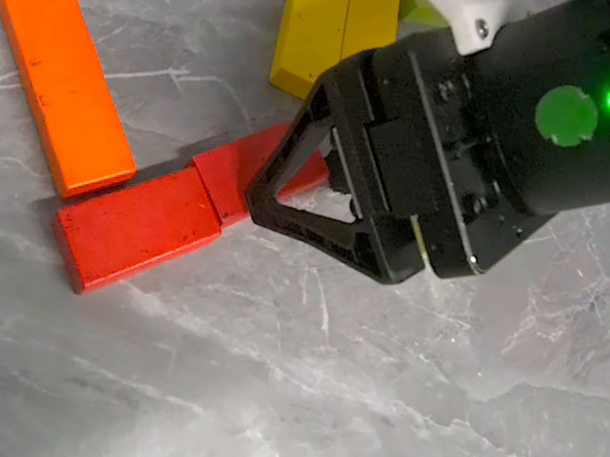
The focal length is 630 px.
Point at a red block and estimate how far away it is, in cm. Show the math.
Location: (147, 222)
Edge pixels: (63, 253), (213, 204)
Apparent size = √((213 − 63)² + (253 − 204)²) = 158 px
Actual size ≈ 6.0 cm
Depth = focal length × actual size / apparent size = 630 × 6.0 / 158 = 23.9 cm
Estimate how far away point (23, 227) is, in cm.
23.6
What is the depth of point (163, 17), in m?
0.290
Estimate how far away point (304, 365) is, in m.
0.266
